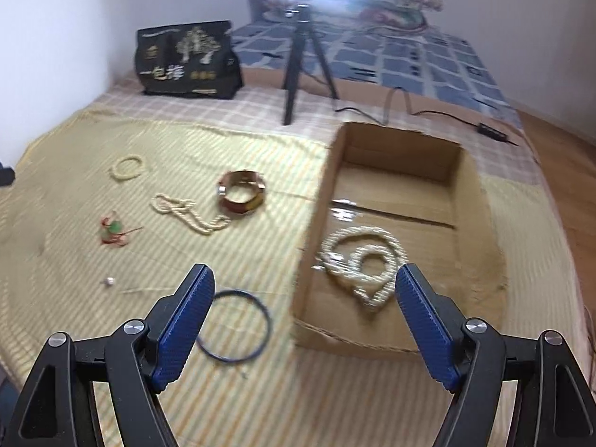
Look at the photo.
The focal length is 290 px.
Can the hand, opened 1.2 inches, get around the brown watch seen at (243, 177)? Reply YES or NO. Answer: NO
The brown watch seen at (243, 177) and the black tripod seen at (304, 27): distance, in inches? A rough figure will do. Answer: 11
